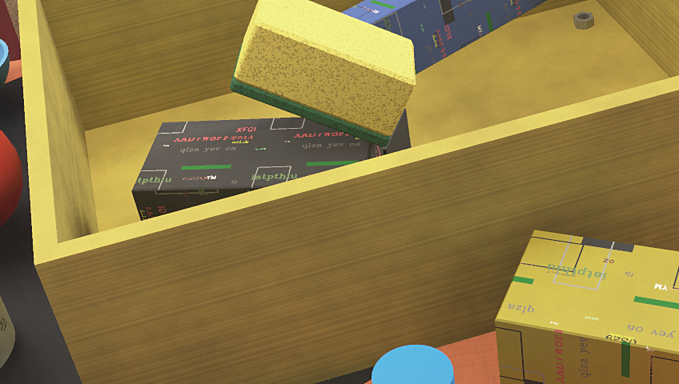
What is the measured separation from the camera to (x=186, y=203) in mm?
619

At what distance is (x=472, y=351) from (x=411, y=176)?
0.375ft

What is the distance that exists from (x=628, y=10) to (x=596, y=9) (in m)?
0.046

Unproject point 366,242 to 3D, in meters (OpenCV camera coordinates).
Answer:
(0.013, 0.024, 0.553)

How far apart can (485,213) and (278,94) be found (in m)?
0.123

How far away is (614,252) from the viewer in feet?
1.761

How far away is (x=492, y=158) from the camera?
0.543 meters

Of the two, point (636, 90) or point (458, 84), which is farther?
point (458, 84)

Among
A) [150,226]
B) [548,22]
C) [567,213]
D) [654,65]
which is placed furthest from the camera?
[548,22]

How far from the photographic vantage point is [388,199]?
1.777 feet

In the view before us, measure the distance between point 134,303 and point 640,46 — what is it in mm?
420

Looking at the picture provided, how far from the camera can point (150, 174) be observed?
2.059 feet

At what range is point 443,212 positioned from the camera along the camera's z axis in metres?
0.554

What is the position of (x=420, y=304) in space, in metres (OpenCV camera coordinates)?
(0.041, 0.056, 0.585)

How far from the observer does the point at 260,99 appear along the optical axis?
0.598 metres

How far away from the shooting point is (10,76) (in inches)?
35.33

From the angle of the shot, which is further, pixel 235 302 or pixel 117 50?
pixel 117 50
